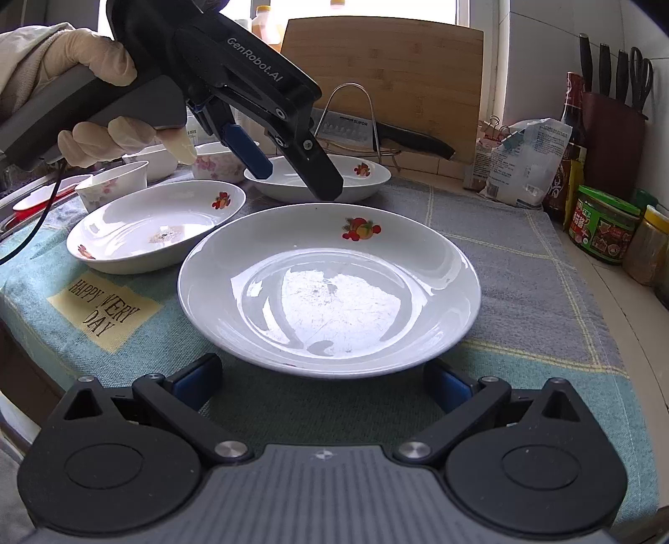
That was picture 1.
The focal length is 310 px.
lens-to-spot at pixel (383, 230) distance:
245 mm
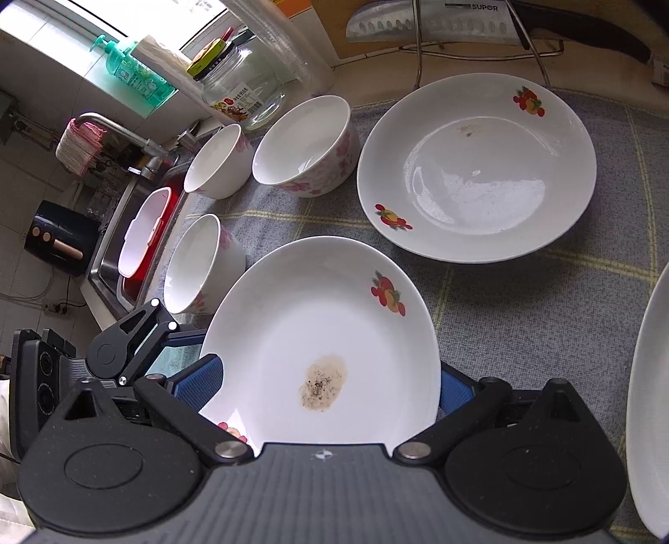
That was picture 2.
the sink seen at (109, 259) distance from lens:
837 mm
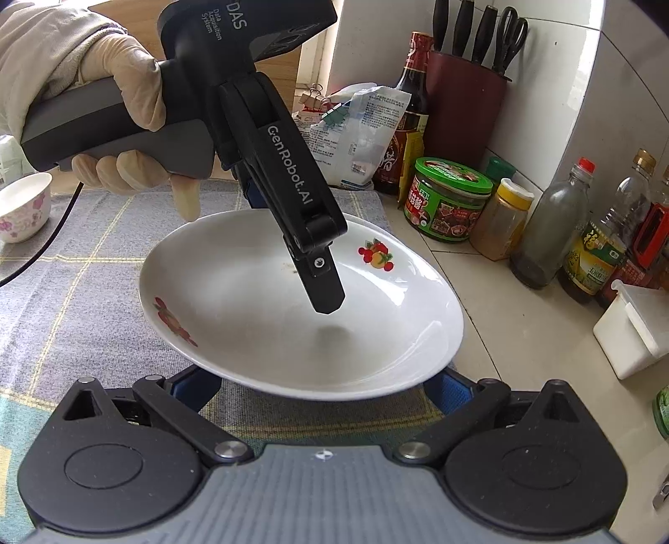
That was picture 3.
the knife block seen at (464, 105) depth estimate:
354 mm
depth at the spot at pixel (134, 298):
227 mm
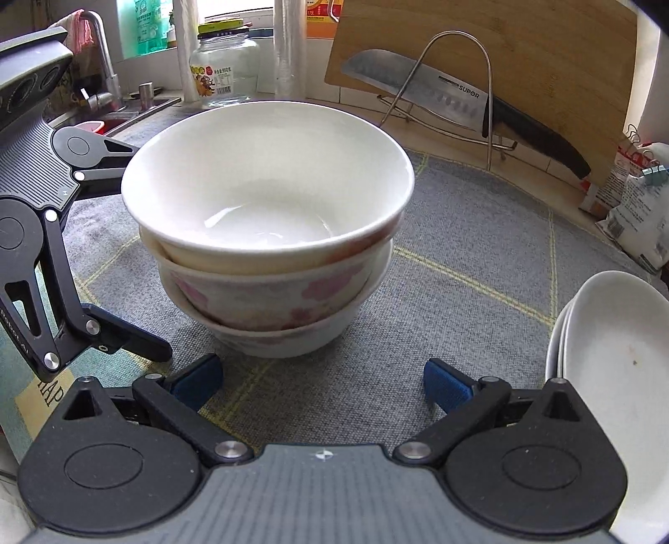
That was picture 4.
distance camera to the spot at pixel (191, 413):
71 mm
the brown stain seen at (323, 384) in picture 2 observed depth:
164 mm
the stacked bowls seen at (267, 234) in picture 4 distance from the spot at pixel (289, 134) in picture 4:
54 mm
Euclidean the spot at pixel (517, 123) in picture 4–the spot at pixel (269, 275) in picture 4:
302 mm
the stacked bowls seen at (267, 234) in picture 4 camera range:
147 mm
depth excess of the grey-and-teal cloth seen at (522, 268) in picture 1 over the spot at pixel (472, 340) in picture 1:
77 mm
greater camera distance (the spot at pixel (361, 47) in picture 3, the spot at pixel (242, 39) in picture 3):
the spot at pixel (361, 47) in picture 3
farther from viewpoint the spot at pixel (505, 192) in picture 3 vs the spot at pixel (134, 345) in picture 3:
the spot at pixel (505, 192) in picture 3
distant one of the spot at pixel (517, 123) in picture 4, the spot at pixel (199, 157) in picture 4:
the spot at pixel (517, 123) in picture 4
